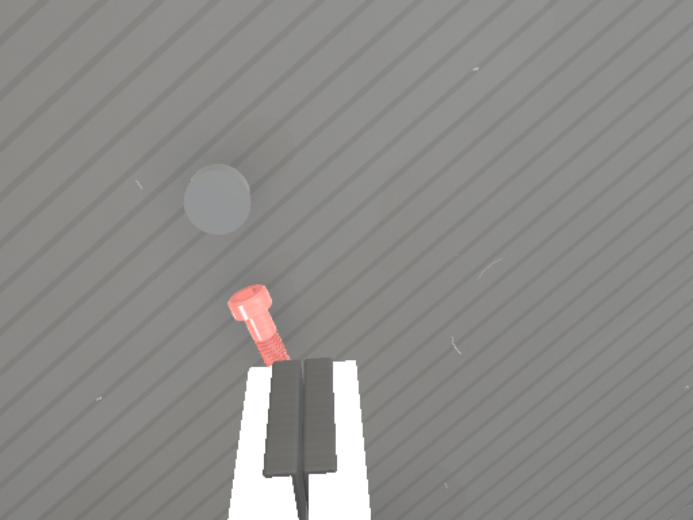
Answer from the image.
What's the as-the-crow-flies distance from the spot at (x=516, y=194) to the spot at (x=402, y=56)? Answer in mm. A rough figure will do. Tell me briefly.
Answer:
Just about 58 mm.
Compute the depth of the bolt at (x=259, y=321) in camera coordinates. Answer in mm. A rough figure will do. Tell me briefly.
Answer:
162 mm or so.
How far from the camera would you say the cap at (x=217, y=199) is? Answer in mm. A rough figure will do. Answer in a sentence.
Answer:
The depth is 146 mm.
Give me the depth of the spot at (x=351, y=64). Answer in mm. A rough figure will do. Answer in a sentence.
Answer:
The camera is 155 mm from the spot at (x=351, y=64).
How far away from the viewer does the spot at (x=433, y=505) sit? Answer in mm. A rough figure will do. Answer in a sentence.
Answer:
The spot at (x=433, y=505) sits about 210 mm away.
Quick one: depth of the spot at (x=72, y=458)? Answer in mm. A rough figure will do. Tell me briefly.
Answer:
Estimated at 175 mm.
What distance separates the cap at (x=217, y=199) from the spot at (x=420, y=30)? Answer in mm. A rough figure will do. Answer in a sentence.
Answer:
It comes to 76 mm.
